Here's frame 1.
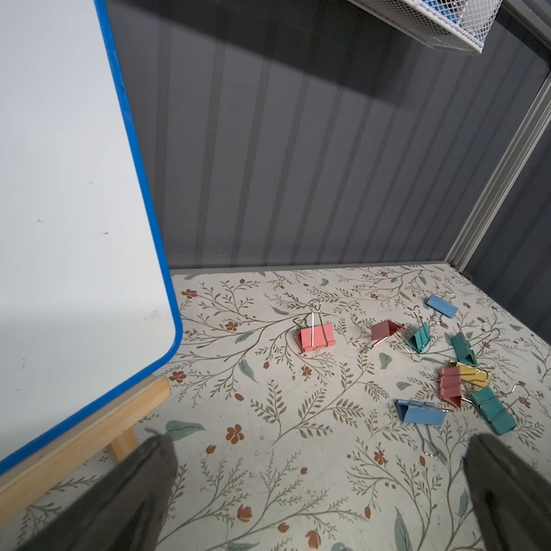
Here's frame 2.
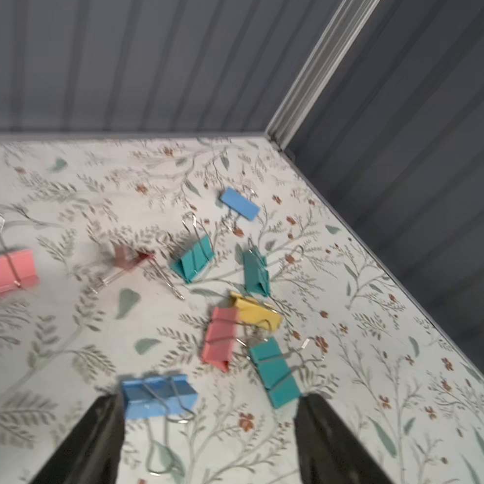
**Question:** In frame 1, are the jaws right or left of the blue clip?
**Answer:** Left

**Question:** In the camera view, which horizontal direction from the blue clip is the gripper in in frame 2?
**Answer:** Right

